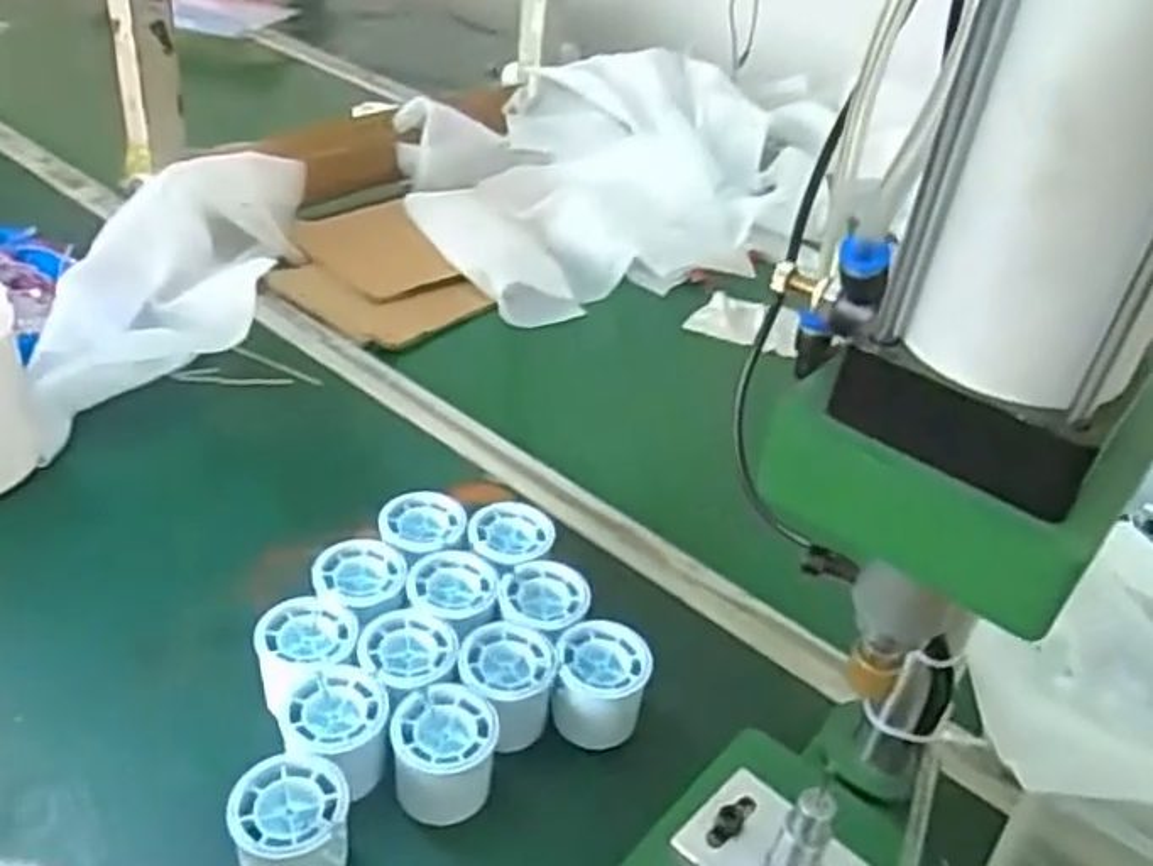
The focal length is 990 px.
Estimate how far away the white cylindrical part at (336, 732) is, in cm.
53.5
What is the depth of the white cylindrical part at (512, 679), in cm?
57.1
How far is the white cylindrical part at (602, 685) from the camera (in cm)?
58.0
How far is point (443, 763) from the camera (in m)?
0.509
